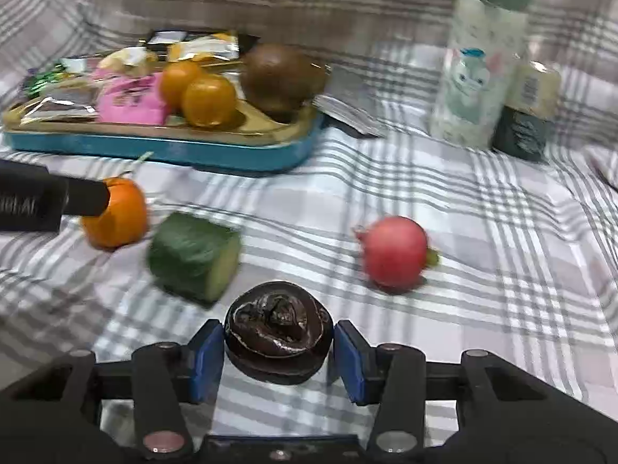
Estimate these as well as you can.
Q: If crop_x is updated from the red radish-like ball's center x to the dark wrinkled round fruit at column 279, row 332's center x, does the crop move toward the right or left?
A: left
Q: Wedging a spacer between the dark wrinkled round fruit at column 279, row 332 and the red radish-like ball, should it be placed just right or left of the dark wrinkled round fruit at column 279, row 332 in the image?
A: right
